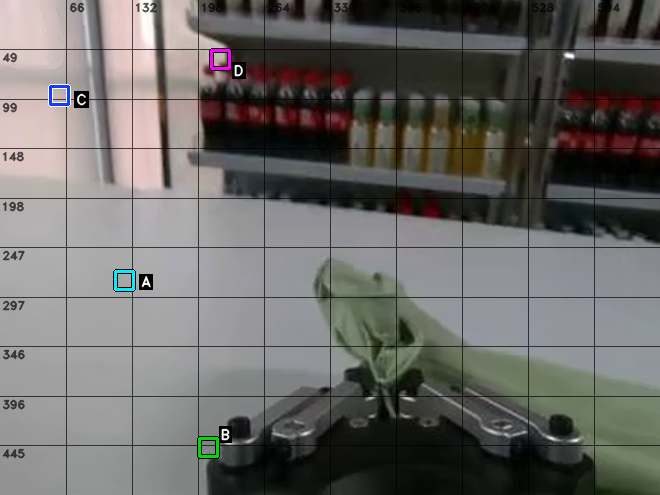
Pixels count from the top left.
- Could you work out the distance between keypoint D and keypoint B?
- 1.72 meters.
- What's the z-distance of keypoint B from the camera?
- 0.25 meters.
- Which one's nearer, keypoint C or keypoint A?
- Keypoint A.
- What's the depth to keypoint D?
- 1.76 meters.
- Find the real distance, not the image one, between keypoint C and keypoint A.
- 2.05 meters.
